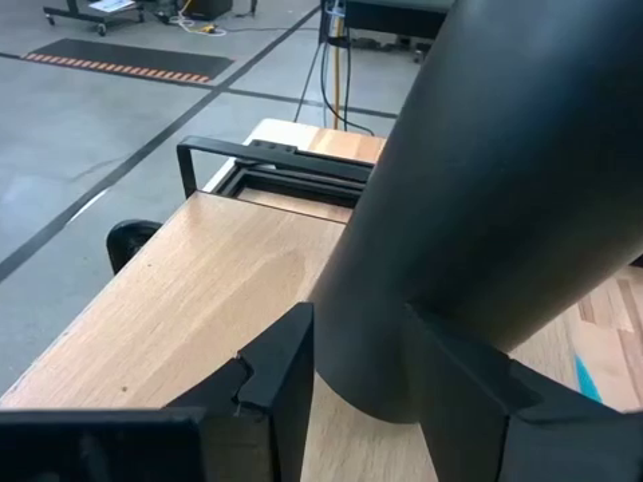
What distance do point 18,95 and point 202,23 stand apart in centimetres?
175.7

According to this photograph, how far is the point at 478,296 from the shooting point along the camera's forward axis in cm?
9.8

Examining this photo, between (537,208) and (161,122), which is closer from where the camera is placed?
(537,208)

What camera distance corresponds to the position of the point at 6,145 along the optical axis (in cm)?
215.4

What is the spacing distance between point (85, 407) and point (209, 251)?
0.087 m

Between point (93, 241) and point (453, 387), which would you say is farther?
point (93, 241)

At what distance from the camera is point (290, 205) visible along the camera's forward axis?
19.28 inches

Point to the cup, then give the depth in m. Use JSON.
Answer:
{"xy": [517, 174], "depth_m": 0.080}

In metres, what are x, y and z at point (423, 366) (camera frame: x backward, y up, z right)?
(-0.088, -0.026, 0.021)

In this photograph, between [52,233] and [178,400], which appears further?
[52,233]

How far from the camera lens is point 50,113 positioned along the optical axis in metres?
2.429

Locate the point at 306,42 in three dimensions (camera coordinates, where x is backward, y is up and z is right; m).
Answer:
(-3.533, 1.618, -0.125)

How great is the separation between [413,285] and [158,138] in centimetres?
240.6

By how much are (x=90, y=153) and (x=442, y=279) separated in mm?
2385

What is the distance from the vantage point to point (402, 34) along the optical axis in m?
0.724

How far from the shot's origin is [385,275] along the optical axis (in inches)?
4.22

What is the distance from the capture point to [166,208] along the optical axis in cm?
183.3

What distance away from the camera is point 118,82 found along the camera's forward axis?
9.085 ft
